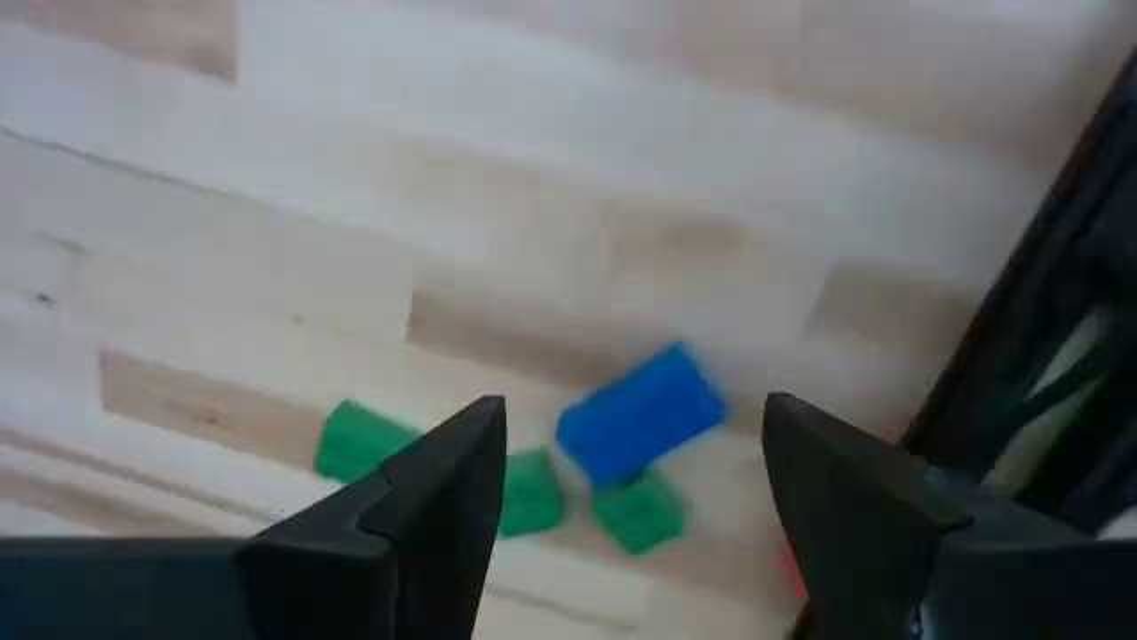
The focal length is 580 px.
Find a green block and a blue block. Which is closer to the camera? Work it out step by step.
Green block: at (636, 507), depth ≈ 25.1 cm
Blue block: at (661, 406), depth ≈ 22.5 cm
Depths: 22.5 < 25.1
Closer to the camera: blue block
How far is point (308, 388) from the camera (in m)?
0.271
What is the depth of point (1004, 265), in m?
0.205
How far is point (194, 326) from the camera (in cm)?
26.7
